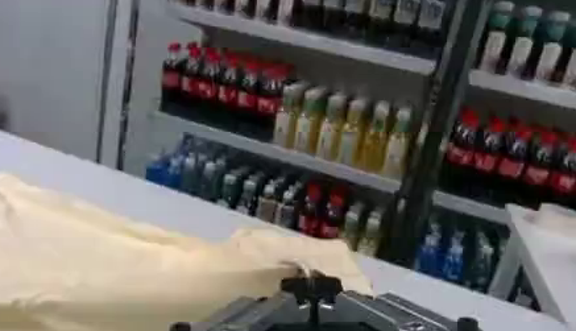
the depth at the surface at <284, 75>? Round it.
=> 1.4 m.
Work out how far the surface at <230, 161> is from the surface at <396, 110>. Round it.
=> 0.6 m.
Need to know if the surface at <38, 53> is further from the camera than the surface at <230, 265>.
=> Yes.
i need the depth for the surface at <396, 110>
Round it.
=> 1.4 m.
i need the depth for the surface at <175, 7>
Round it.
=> 1.4 m.
